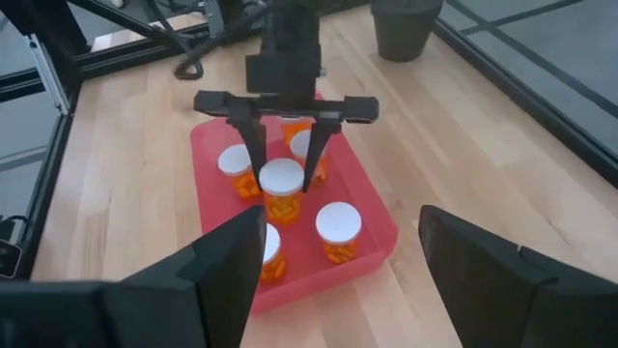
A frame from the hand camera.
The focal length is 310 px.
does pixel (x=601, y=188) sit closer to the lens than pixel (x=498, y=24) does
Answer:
yep
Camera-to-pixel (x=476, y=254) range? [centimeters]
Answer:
7.3 centimetres
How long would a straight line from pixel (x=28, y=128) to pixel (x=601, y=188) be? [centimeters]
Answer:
90.2 centimetres
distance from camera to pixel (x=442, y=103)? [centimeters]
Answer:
49.5 centimetres
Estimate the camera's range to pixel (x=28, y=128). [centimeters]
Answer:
57.3 centimetres
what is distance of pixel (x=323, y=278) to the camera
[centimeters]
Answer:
30.1 centimetres
